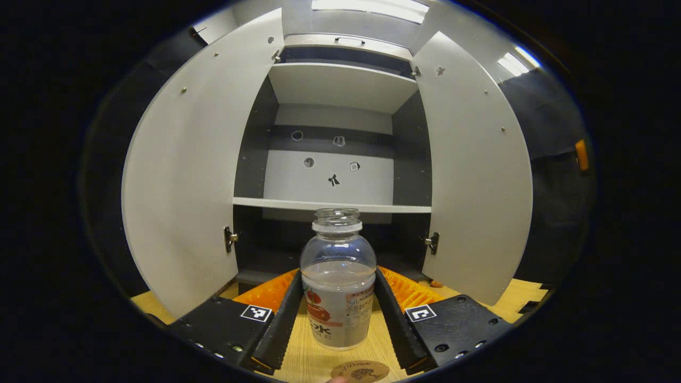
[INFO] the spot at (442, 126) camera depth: 31.9 centimeters
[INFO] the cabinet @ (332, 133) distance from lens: 59.4 centimeters
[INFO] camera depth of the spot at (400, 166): 57.0 centimeters
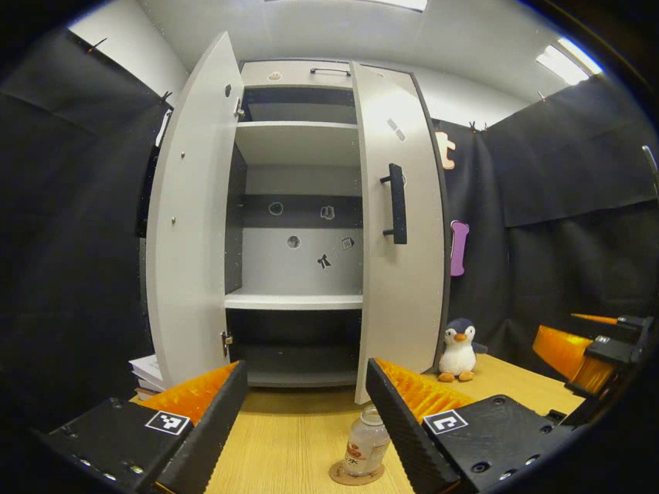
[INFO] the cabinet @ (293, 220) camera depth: 73.1 centimeters
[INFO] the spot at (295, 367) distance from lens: 52.3 centimeters
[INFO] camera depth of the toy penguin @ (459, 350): 60.1 centimeters
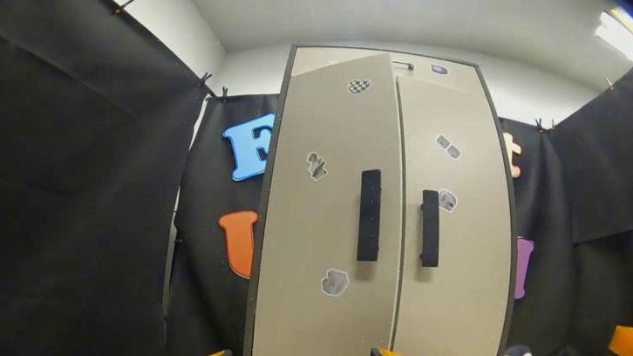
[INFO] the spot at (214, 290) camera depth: 90.9 centimeters
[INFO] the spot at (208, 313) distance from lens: 86.8 centimeters
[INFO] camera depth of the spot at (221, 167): 119.2 centimeters
